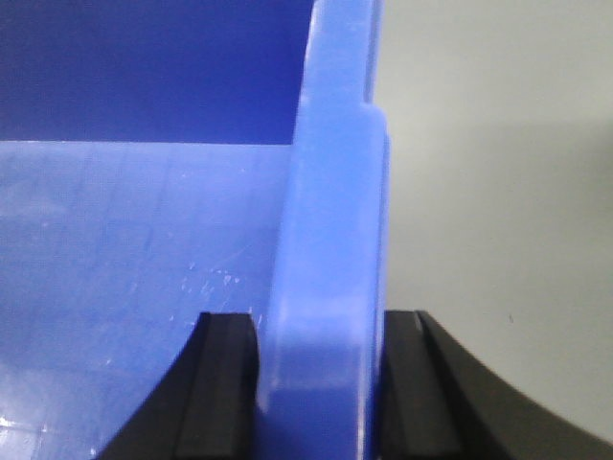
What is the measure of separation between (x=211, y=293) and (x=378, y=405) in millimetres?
201

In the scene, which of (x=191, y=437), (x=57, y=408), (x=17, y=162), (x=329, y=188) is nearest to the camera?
(x=191, y=437)

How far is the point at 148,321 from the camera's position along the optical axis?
27.7 centimetres

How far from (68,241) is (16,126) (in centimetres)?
10.2

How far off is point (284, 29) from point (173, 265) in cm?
15.2

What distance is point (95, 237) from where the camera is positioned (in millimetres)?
300

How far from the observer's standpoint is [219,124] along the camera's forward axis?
0.284m

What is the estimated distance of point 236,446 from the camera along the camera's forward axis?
0.071 meters

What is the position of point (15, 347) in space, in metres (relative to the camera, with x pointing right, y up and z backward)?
(-0.176, -0.082, -0.290)

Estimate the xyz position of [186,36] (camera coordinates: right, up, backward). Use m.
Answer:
(-0.056, 0.083, -0.224)

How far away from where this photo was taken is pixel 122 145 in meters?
0.327

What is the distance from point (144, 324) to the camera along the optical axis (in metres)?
0.276

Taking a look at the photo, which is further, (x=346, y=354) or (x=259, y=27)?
(x=259, y=27)

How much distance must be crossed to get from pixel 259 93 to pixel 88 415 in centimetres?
20.3

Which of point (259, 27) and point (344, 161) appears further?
point (259, 27)

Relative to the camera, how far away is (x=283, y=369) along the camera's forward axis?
8.5 centimetres

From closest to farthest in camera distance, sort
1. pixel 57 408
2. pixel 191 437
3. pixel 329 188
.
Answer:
pixel 191 437, pixel 329 188, pixel 57 408

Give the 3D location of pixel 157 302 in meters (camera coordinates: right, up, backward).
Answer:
(-0.088, -0.053, -0.281)

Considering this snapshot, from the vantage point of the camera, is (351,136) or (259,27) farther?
(259,27)

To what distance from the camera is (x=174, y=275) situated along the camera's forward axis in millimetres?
284

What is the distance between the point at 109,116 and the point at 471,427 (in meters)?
0.279

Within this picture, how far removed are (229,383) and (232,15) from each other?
0.185m

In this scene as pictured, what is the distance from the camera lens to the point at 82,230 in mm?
303
